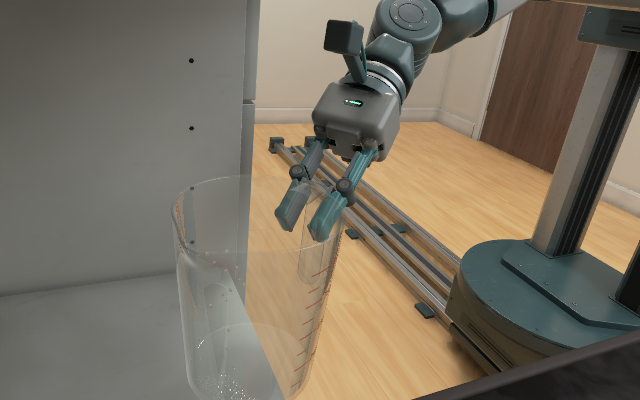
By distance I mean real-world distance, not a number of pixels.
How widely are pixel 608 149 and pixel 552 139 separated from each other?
1.617 metres

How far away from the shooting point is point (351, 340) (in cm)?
117.7

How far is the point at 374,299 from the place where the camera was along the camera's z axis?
4.413ft

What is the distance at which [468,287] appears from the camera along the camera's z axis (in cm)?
103.4

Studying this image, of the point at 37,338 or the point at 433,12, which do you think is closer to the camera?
the point at 37,338

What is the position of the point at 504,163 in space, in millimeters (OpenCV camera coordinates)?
(1057, -209, 2660)

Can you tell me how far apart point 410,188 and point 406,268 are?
773mm

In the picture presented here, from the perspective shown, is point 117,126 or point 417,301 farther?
point 417,301

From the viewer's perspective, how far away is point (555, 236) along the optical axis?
1.135 meters

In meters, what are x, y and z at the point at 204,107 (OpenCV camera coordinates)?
(-0.112, -0.089, 0.448)

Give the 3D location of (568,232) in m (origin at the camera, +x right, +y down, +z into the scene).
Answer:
(0.605, 0.079, 1.130)

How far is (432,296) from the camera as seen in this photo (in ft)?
4.334

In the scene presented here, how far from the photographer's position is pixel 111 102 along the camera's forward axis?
0.413m

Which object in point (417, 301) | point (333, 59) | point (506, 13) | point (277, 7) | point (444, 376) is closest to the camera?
point (506, 13)

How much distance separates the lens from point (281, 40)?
269.1 cm

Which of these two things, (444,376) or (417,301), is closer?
(444,376)

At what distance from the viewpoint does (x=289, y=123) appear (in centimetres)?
292.0

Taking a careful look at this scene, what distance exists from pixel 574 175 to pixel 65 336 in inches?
41.81

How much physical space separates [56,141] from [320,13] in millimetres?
2542

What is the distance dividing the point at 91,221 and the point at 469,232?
62.20 inches

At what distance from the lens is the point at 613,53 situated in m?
0.966

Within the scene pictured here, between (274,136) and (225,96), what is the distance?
7.270 ft

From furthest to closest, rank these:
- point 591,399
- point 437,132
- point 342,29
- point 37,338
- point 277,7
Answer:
point 437,132 > point 277,7 > point 591,399 > point 37,338 > point 342,29
